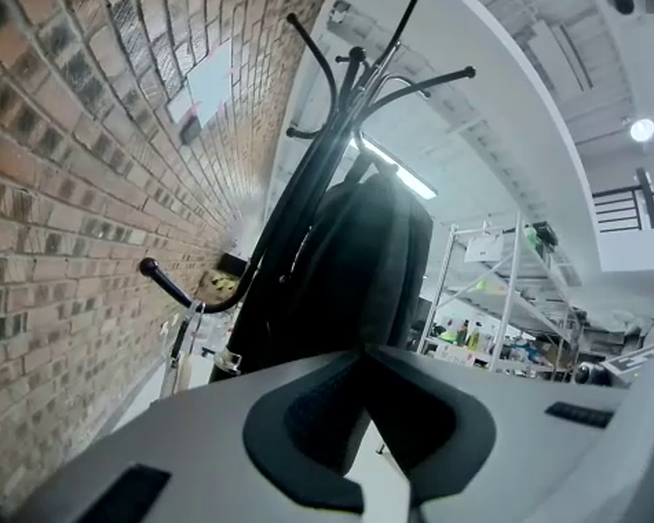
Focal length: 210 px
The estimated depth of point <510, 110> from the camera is 37 inches.
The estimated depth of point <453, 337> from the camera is 52 inches.
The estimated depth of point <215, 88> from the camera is 23 inches.
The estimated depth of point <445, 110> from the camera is 53 inches.
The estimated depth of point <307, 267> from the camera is 10 inches.
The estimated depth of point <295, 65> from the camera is 43 inches.
